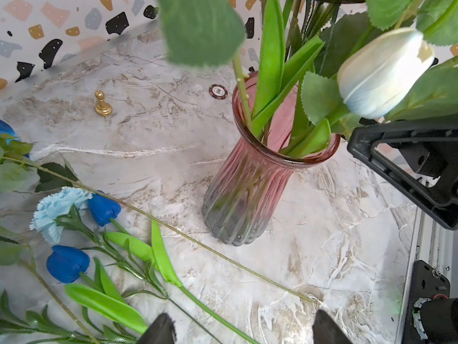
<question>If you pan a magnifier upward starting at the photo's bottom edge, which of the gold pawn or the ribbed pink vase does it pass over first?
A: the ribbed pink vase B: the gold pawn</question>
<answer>A</answer>
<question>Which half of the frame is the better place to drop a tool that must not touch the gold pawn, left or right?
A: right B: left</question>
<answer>A</answer>
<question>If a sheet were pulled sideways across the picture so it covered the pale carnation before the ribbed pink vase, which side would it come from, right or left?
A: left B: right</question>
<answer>A</answer>
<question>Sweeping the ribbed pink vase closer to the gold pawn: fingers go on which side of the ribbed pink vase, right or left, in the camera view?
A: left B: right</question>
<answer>B</answer>
